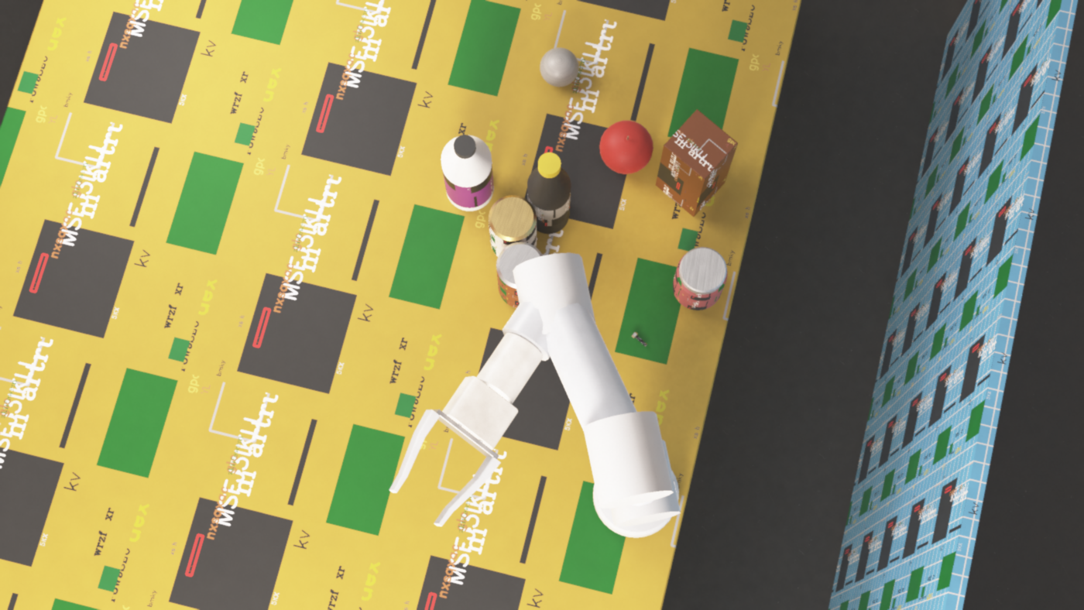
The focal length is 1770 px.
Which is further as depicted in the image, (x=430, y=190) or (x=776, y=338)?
(x=776, y=338)

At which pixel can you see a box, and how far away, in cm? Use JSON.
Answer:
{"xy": [695, 162], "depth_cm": 238.0}

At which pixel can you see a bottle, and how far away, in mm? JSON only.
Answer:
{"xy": [468, 173], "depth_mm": 2407}

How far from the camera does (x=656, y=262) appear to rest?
99.63 inches

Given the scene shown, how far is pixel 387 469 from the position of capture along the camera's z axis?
245.8 centimetres

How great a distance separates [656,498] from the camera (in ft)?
6.944

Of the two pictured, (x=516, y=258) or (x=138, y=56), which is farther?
(x=138, y=56)

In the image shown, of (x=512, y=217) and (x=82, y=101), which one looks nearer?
(x=512, y=217)

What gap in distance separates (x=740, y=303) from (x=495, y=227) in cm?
88.0

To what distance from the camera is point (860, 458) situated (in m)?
3.101

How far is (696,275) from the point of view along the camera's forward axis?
2423mm

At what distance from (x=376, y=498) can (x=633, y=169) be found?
590mm

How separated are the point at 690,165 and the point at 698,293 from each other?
0.181 meters

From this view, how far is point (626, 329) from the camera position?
250.7 cm

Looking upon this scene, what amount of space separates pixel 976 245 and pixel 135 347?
47.00 inches

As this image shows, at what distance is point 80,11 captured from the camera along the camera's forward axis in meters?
2.622

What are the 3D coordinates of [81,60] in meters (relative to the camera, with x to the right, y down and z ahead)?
(-0.679, -0.360, 2.603)

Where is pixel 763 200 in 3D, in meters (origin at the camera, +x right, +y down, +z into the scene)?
(0.404, -0.192, 3.227)

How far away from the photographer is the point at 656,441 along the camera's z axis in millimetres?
2083
